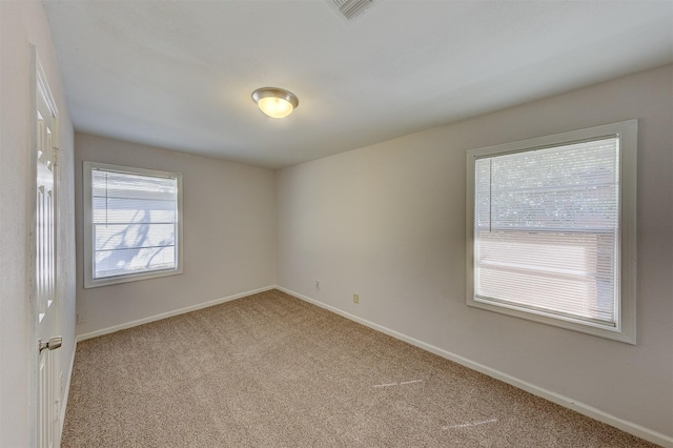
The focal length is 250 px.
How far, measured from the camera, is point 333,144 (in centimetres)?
322

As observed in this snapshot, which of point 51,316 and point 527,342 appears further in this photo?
point 527,342

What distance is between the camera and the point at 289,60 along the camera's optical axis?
153 centimetres

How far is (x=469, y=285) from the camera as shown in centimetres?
237

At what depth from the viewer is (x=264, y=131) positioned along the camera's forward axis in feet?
9.07

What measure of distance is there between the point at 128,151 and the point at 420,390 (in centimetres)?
426

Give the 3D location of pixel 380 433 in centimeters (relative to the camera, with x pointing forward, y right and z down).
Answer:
(168, 30, 143)

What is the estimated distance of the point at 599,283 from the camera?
1.78 metres

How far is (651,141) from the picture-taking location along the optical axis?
1.60 metres

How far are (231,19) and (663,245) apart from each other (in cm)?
287

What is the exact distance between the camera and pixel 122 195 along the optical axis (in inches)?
123

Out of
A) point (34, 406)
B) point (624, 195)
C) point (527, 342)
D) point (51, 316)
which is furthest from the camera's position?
point (527, 342)

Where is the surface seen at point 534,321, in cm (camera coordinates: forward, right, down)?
(203, 163, 80)

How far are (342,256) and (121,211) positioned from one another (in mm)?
2938

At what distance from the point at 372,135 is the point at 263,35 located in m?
1.73

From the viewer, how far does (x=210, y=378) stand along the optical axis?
222 cm

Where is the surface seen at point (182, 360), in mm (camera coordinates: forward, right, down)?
(2477, -1550, 1370)

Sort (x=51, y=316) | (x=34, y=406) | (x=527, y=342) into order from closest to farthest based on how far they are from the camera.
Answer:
(x=34, y=406) → (x=51, y=316) → (x=527, y=342)

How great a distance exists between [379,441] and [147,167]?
3957mm

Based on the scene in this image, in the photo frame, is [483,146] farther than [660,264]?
Yes

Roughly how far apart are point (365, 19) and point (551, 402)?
9.73ft

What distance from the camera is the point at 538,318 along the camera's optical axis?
2002 millimetres
